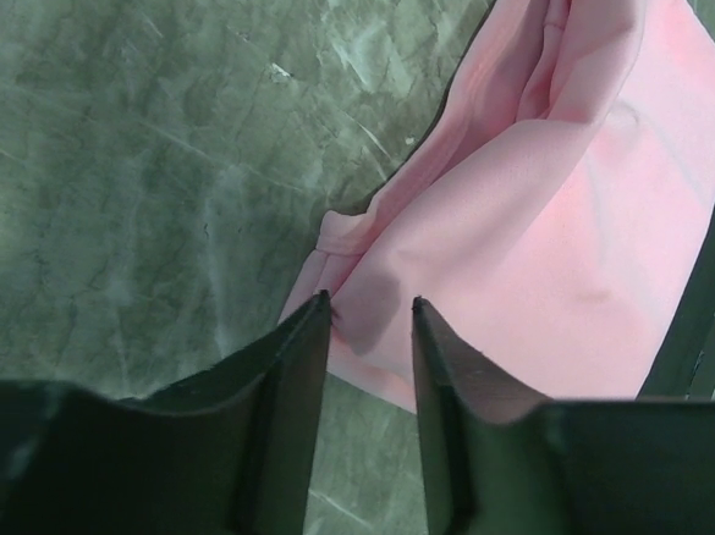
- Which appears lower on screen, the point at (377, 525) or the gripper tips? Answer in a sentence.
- In the picture, the point at (377, 525) appears lower than the gripper tips.
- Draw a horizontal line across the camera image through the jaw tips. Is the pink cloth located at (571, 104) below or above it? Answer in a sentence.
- The pink cloth located at (571, 104) appears above the jaw tips in the camera image.
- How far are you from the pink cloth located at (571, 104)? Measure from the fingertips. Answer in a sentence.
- The pink cloth is located 3.6 in from the end effector's fingertips.
